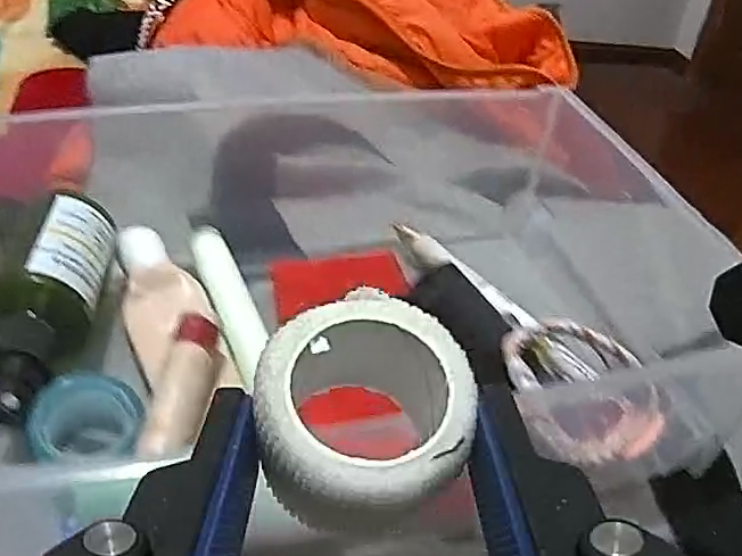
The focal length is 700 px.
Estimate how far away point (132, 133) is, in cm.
25.4
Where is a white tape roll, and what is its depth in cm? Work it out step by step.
Pixel: (387, 346)
Edge pixels: (257, 426), (476, 398)
Apparent size = √((476 − 257)² + (426 − 398)²) = 221 px
True size ≈ 3.6 cm
Distance = focal length × true size / apparent size = 700 × 3.6 / 221 = 11.4 cm
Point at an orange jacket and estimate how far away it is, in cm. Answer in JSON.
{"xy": [406, 22], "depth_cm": 52.4}
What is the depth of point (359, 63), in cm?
52.8
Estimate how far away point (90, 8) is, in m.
0.705
